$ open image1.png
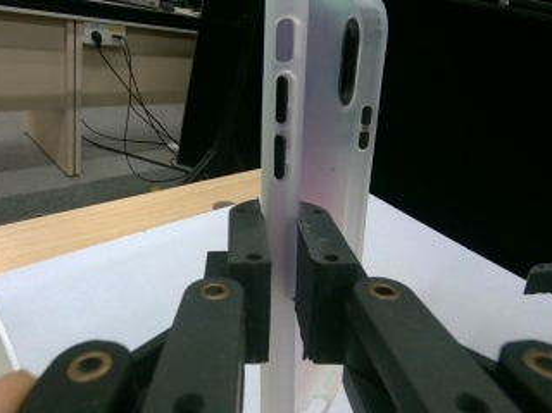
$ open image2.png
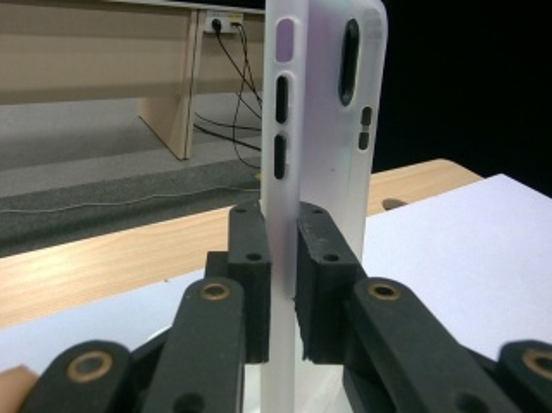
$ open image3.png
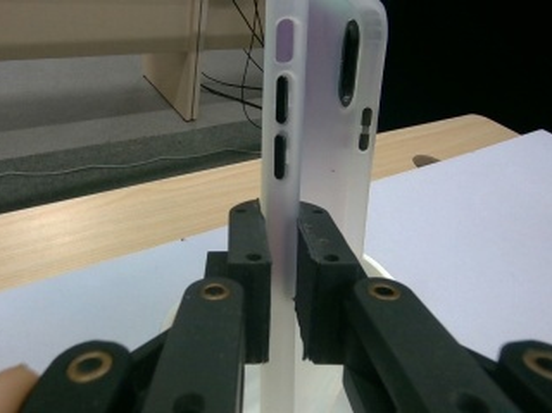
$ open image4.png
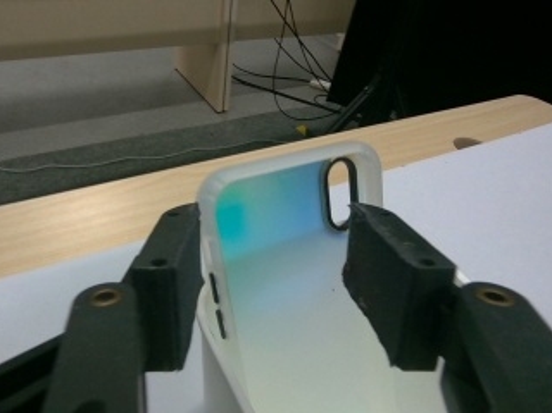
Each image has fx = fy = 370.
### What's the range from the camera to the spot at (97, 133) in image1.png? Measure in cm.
194.8

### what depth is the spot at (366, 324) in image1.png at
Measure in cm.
6.8

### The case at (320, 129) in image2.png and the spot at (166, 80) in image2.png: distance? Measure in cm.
145.2

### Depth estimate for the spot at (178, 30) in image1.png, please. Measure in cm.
158.1

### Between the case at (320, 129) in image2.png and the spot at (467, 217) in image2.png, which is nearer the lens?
case at (320, 129) in image2.png

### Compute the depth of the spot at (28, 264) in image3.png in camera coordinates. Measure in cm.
24.7

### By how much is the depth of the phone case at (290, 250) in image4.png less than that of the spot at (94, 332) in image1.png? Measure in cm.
14.2

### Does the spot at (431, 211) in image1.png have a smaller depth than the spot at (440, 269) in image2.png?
no

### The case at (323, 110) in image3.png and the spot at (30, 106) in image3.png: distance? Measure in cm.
175.6

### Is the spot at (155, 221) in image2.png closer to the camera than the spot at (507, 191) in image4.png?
no

